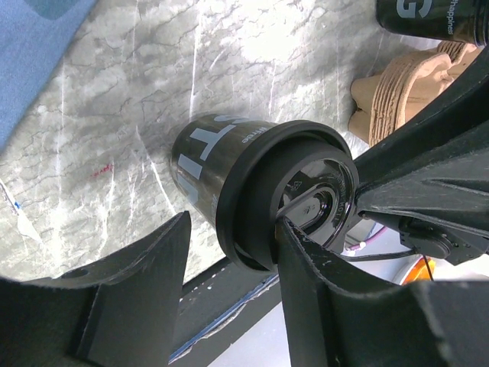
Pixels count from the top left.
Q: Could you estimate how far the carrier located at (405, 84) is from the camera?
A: About 26.1 cm
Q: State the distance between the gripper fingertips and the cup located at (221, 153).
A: About 3.6 cm
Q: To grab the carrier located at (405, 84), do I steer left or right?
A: Right
